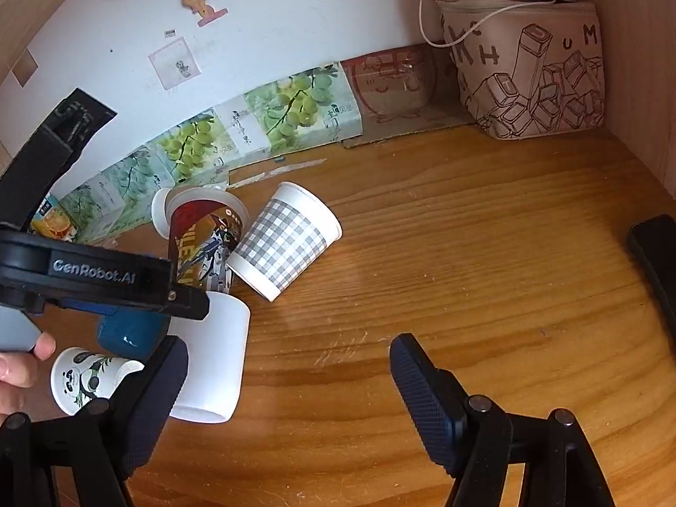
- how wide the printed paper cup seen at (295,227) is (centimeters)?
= 5.7
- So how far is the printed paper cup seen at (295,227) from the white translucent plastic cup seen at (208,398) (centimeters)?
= 14.3
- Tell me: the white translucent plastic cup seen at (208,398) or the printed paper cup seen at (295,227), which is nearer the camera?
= white translucent plastic cup
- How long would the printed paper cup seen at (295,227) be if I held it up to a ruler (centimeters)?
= 8.7
